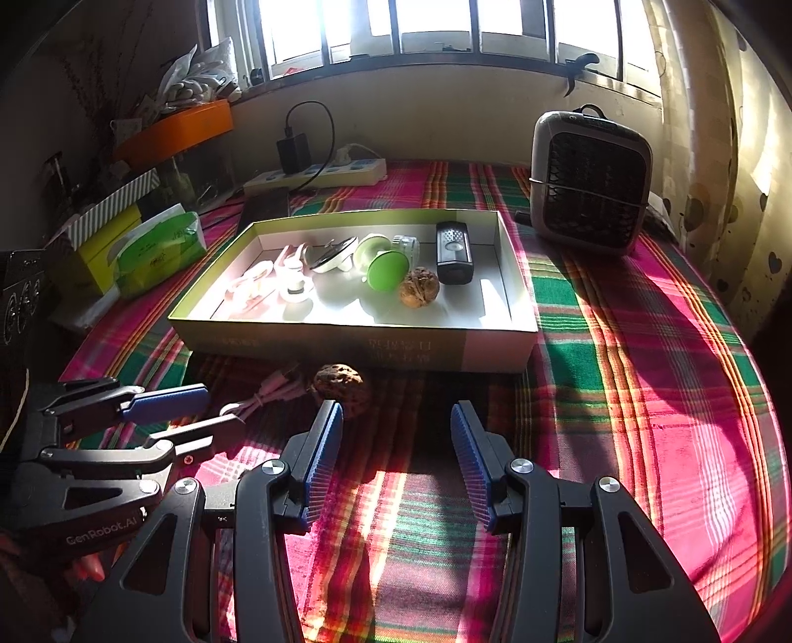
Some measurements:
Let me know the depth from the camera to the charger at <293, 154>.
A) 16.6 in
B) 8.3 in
A) 16.6 in
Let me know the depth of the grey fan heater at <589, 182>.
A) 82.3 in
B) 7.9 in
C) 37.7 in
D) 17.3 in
B) 7.9 in
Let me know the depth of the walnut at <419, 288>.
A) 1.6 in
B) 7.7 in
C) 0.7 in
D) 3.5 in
B) 7.7 in
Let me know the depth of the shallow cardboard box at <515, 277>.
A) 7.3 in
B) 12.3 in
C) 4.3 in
A) 7.3 in
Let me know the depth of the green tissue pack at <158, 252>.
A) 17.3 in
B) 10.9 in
B) 10.9 in
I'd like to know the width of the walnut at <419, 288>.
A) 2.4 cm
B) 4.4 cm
A) 2.4 cm
